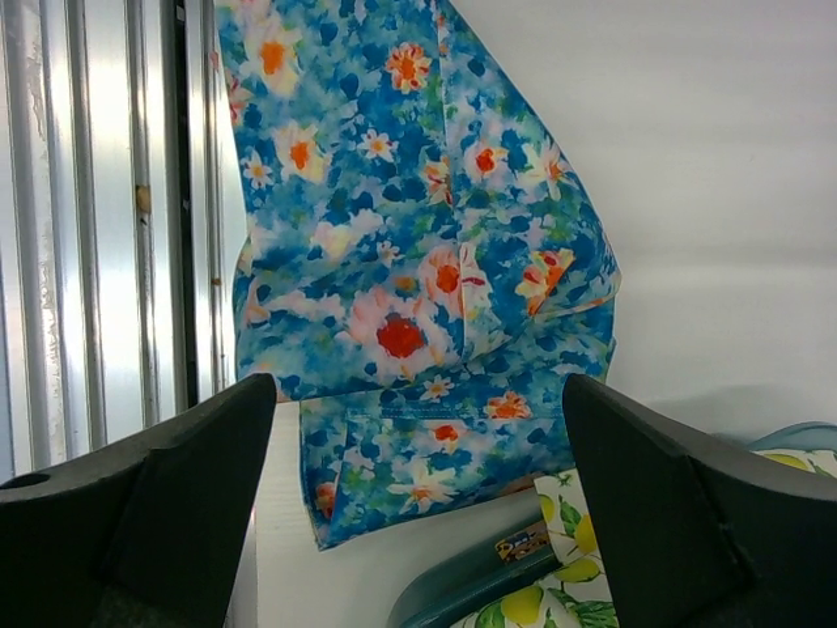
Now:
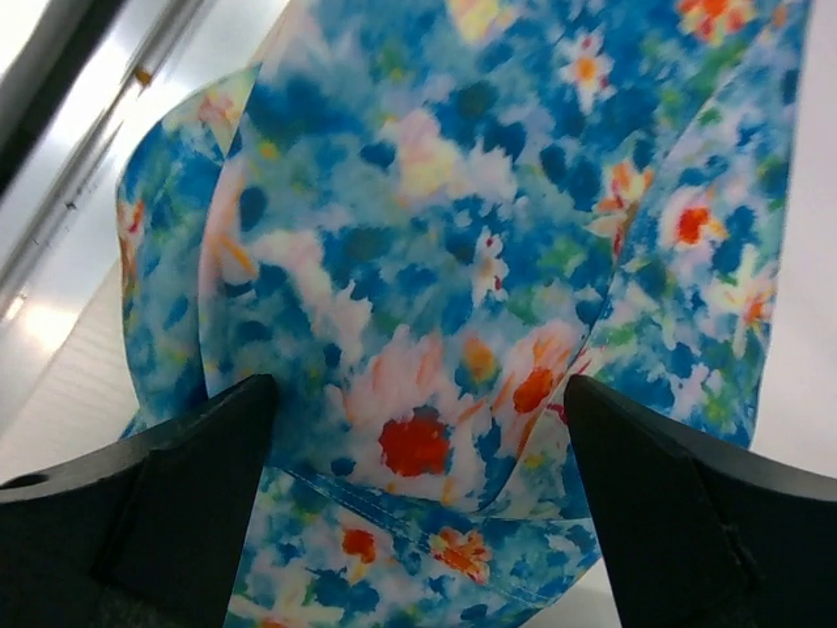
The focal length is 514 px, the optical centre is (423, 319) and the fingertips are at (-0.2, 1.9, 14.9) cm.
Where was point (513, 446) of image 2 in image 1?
[457, 312]
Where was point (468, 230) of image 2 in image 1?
[370, 249]
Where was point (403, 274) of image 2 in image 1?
[347, 279]
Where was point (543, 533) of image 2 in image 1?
[548, 369]
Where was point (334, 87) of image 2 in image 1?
[283, 242]
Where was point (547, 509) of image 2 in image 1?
[496, 335]
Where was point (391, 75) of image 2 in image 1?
[300, 220]
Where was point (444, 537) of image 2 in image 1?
[491, 404]
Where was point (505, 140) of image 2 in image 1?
[362, 204]
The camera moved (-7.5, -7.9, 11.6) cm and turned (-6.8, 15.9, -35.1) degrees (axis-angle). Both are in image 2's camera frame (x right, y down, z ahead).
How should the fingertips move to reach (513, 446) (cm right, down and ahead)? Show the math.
Same point in image 1: (457, 312)
Lens distortion: small
Without the rotation = (457, 312) rotated by (6.8, -15.9, 35.1) degrees = (338, 231)
Parallax in y = 231 − 446 = -215 px
Pixels from centre = 231 − 319 = -88 px
Depth = (focal length × move down − pixels from centre × move ahead) / parallax = (514 × (-7.9) − (-88) × 11.6) / (-215) = (-4060.6 − (-1020.8)) / (-215) = -3039.8 / (-215) = 14.1 cm
Right of the camera = (x − centre x) × depth / focal length = (513 − 423) × 14.1 / 514 = 2.5 cm
Down from the camera = (y − centre y) × depth / focal length = (446 − 319) × 14.1 / 514 = 3.5 cm
Offset = (right, down, depth) − fingertips = (2.5, 3.5, 14.1) − (-0.2, 1.9, 14.9) = (2.7, 1.6, -0.8) cm
Between the fingers? maybe
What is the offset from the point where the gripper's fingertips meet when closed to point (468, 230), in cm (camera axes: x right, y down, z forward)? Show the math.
Same point in image 1: (370, 249)
Lens distortion: small
Without the rotation = (370, 249) rotated by (6.8, -15.9, 35.1) degrees = (299, 119)
Parallax in x = 299 − 468 = -169 px
Pixels from centre = 299 − 423 = -124 px
Depth = (focal length × move right − pixels from centre × move ahead) / parallax = (514 × (-7.5) − (-124) × 11.6) / (-169) = (-3855 − (-1438.4)) / (-169) = -2416.6 / (-169) = 14.3 cm
Right of the camera = (x − centre x) × depth / focal length = (468 − 423) × 14.3 / 514 = 1.3 cm
Down from the camera = (y − centre y) × depth / focal length = (230 − 319) × 14.3 / 514 = -2.5 cm
Offset = (right, down, depth) − fingertips = (1.3, -2.5, 14.3) − (-0.2, 1.9, 14.9) = (1.5, -4.4, -0.6) cm
Between the fingers? no
